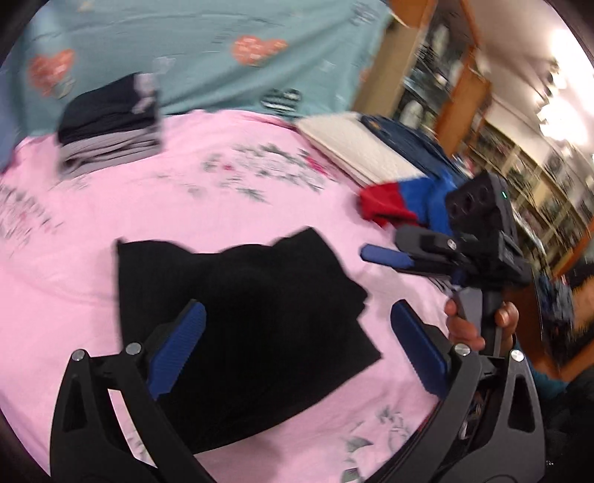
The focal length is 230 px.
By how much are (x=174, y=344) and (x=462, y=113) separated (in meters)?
3.041

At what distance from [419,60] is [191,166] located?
1.355 metres

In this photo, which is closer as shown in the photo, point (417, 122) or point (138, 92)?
point (138, 92)

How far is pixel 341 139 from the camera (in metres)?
0.634

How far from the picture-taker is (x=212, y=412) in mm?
148

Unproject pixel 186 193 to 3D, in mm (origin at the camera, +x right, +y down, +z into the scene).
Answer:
(-193, -75, 364)

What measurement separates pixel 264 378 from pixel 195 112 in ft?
1.999

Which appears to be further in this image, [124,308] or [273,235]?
[273,235]

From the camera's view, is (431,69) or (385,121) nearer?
(385,121)

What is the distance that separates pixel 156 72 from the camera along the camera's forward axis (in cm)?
38.2

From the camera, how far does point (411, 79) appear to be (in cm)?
120.5

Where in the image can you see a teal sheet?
(223, 37)

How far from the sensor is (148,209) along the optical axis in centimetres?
30.9

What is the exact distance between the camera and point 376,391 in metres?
0.212

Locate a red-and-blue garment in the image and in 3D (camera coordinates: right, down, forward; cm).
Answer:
[401,204], at (26.2, -7.8, 52.6)

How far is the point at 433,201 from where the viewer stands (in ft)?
1.609

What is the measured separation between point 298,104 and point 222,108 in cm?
29.3

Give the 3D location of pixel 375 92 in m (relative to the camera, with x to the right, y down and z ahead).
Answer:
(0.389, -0.709, 0.921)

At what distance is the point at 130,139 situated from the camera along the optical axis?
33.1 cm

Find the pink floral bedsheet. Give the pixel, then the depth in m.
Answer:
(230, 208), 0.378 m
